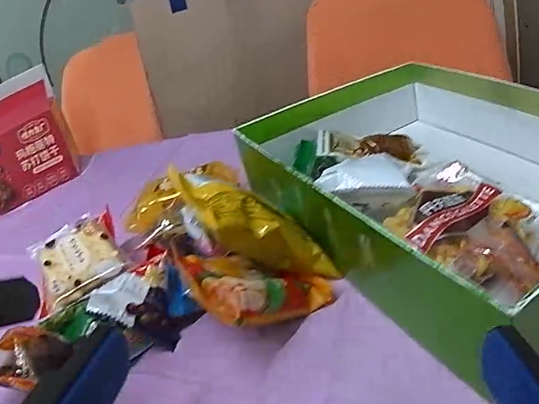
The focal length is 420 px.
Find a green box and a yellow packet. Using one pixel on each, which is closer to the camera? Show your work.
Green box: pixel (529, 140), depth: about 32.5 cm
Yellow packet: pixel (235, 218), depth: about 22.7 cm
Compare the depths: 22.7 < 32.5
Closer to the camera: yellow packet
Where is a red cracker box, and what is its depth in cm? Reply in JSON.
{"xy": [5, 149], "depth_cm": 48.0}
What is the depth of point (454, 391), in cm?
18.6
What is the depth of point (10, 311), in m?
0.132
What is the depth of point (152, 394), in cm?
22.2
